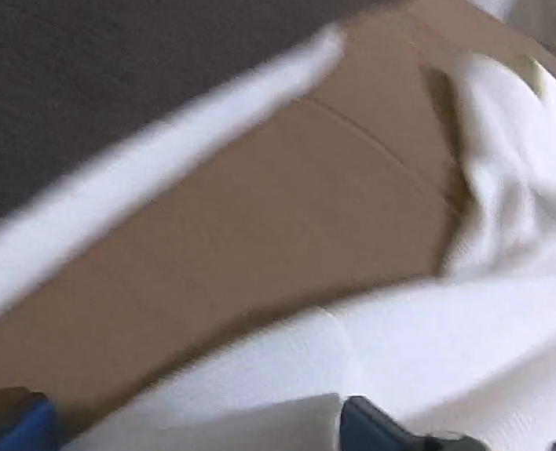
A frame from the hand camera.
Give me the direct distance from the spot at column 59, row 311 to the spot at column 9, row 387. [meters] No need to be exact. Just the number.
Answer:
0.03
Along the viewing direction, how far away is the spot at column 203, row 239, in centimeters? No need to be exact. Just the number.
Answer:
22
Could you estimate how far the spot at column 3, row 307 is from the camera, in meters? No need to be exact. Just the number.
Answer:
0.17
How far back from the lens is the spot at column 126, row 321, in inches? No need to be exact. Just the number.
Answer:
7
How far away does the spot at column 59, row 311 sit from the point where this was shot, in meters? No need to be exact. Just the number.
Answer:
0.17
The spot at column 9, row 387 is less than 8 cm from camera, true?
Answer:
nope
